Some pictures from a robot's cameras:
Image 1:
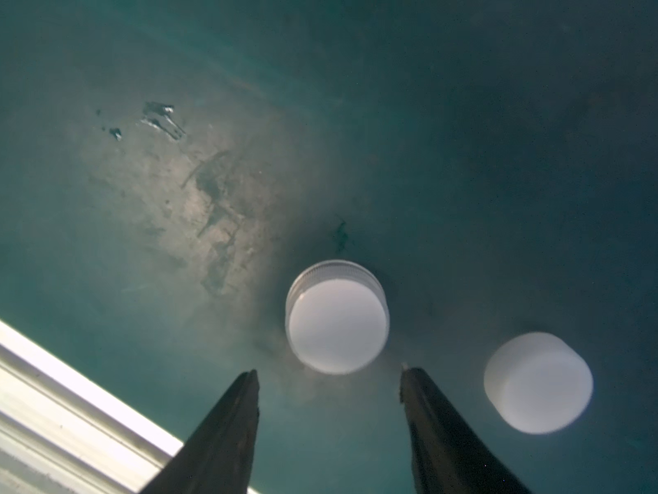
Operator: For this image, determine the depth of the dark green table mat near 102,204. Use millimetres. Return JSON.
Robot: {"answer_mm": 100}
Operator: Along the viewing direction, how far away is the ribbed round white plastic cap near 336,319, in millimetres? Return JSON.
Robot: {"answer_mm": 101}
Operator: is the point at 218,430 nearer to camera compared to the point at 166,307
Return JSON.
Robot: {"answer": true}
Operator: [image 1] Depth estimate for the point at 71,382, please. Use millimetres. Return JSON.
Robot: {"answer_mm": 121}
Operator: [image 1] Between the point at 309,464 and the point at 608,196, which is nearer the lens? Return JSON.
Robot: {"answer": "point at 608,196"}
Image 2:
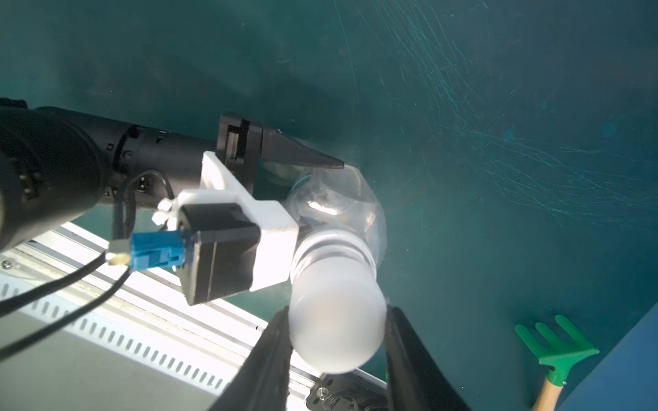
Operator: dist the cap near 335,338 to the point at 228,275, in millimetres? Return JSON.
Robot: {"answer_mm": 48}
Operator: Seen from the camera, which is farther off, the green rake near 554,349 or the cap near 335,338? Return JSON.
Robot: {"answer": "green rake"}
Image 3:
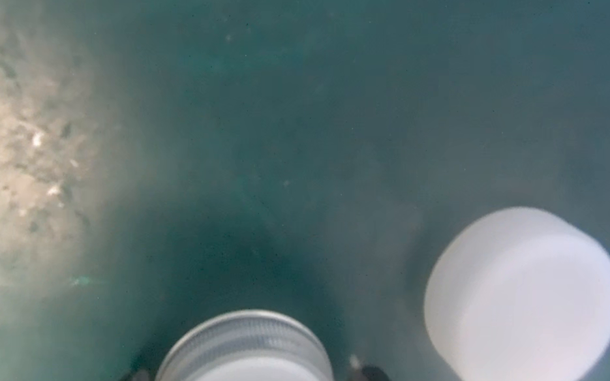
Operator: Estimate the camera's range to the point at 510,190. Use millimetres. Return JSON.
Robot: {"answer_mm": 104}
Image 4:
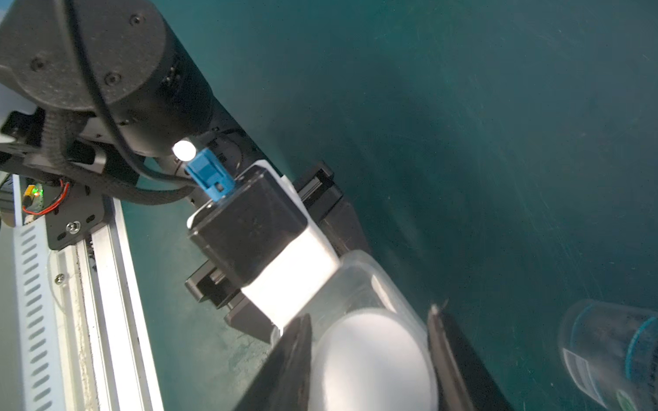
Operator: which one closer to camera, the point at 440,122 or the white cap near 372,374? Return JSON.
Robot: {"answer": "white cap near 372,374"}
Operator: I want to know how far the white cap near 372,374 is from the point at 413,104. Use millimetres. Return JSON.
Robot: {"answer_mm": 276}
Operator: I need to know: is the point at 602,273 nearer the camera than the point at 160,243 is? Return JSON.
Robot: {"answer": true}
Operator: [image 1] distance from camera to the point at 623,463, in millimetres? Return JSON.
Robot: {"answer_mm": 147}
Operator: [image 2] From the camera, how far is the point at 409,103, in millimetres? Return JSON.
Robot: {"answer_mm": 245}
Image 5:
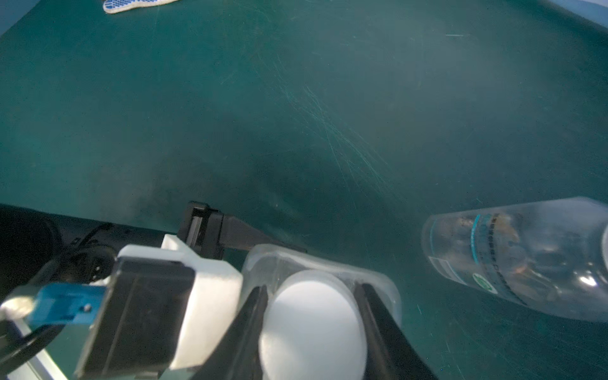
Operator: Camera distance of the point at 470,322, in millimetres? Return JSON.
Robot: {"answer_mm": 225}
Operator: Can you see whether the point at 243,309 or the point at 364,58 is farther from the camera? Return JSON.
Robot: {"answer": "point at 364,58"}
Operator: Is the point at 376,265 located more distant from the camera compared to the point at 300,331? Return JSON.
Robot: {"answer": true}
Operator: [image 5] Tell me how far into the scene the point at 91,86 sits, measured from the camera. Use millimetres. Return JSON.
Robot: {"answer_mm": 314}
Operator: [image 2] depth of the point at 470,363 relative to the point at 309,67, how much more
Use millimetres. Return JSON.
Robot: {"answer_mm": 99}
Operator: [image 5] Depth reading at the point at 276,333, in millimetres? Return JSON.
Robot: {"answer_mm": 75}
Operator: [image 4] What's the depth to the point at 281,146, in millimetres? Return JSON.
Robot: {"answer_mm": 331}
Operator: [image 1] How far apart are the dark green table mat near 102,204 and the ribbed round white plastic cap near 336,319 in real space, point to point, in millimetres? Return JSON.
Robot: {"answer_mm": 95}
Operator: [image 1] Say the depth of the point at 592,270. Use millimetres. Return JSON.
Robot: {"answer_mm": 116}
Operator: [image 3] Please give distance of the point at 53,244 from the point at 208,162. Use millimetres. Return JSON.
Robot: {"answer_mm": 34}
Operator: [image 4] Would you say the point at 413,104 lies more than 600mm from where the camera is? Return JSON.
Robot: {"answer": false}
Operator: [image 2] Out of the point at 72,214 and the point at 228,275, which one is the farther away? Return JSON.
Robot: {"answer": "point at 72,214"}
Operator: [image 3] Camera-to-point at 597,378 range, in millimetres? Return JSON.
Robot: {"answer_mm": 130}
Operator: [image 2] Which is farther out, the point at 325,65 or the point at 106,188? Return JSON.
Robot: {"answer": "point at 325,65"}
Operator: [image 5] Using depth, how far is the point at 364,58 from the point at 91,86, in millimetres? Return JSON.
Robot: {"answer_mm": 403}
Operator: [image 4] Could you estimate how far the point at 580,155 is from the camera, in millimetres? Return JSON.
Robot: {"answer_mm": 250}
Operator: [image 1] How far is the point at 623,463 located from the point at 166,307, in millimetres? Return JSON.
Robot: {"answer_mm": 231}
